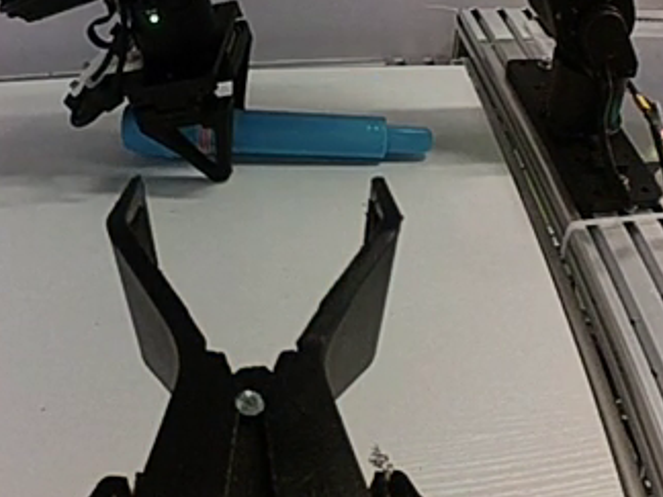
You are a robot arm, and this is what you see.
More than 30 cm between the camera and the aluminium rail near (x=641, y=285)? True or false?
True.
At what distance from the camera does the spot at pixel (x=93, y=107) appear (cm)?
It's about 48.5 cm away.
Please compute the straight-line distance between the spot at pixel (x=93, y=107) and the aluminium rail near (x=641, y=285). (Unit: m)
About 0.403 m, straight-line.
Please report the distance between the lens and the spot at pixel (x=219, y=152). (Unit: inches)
It's roughly 19.0 in from the lens.
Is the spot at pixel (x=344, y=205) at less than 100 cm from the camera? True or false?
True.
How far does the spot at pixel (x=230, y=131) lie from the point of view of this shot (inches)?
18.2 in.
